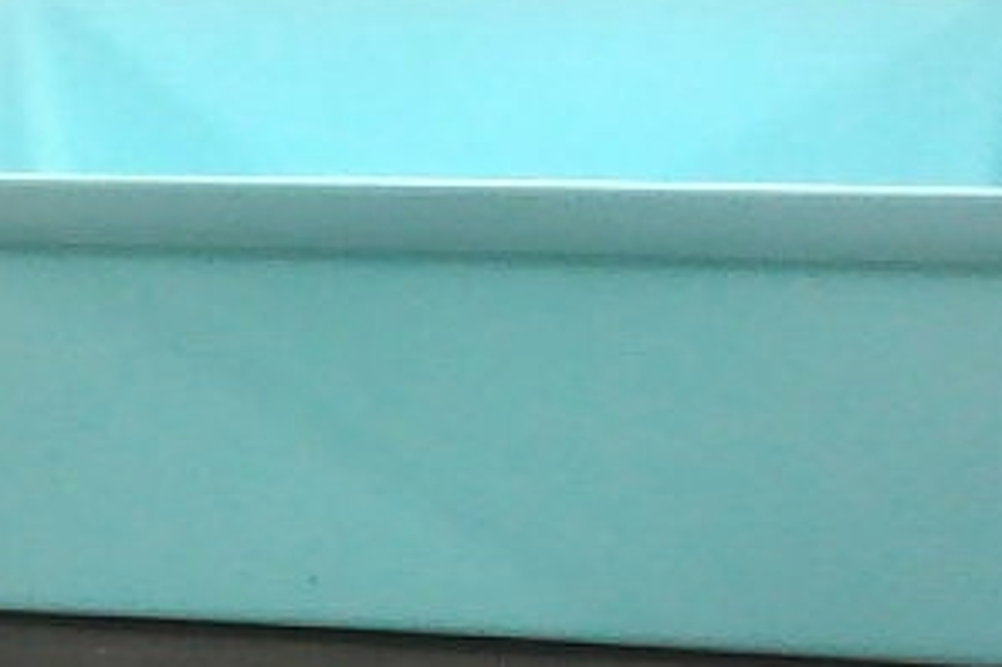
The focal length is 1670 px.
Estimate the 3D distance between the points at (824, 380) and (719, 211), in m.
0.04
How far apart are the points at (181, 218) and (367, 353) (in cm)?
4.4
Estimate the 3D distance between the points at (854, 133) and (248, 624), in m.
0.28
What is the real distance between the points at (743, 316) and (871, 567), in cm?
5.9
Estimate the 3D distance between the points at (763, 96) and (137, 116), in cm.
19.9
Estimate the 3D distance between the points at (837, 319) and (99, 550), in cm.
15.3
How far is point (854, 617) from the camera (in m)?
0.33
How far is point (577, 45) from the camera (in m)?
0.52
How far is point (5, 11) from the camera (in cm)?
52.8
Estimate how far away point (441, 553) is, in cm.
33.5
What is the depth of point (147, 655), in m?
0.35
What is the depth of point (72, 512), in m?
0.34
